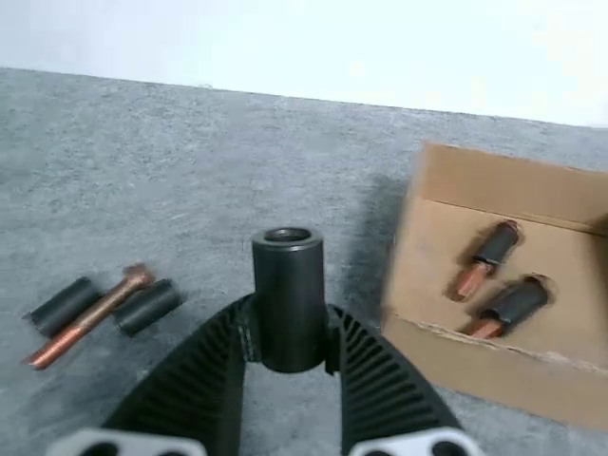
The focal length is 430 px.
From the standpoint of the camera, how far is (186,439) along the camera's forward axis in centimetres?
7.5

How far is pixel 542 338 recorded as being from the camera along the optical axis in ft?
0.766

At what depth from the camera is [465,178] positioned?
30.0cm

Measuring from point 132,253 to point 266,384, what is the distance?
0.128 meters

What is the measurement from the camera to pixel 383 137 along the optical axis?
39.3cm

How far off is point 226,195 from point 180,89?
0.632 feet

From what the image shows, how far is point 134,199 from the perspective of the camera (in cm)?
31.6

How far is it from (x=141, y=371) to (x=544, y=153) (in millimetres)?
362

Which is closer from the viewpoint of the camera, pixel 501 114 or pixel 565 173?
pixel 565 173

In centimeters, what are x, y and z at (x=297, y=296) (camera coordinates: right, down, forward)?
(-0.5, 1.8, 11.3)

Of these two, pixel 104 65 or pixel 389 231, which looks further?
pixel 104 65

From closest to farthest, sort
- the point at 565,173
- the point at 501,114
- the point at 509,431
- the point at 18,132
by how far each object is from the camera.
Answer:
the point at 509,431, the point at 565,173, the point at 18,132, the point at 501,114

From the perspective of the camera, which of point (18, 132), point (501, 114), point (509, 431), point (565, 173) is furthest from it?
point (501, 114)

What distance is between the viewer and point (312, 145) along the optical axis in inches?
14.87

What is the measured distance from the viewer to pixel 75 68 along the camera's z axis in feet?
1.531

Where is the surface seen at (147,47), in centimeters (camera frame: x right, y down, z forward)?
(-17.1, -18.4, 43.9)

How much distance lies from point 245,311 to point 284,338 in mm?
13

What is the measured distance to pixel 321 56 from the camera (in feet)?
1.368

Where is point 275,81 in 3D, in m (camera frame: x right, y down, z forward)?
(-0.040, -0.151, 0.441)

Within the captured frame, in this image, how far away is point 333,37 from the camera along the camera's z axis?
40.4 cm

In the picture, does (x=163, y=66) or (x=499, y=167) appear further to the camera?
(x=163, y=66)

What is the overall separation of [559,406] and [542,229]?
0.471 feet

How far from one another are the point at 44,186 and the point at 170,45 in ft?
0.649
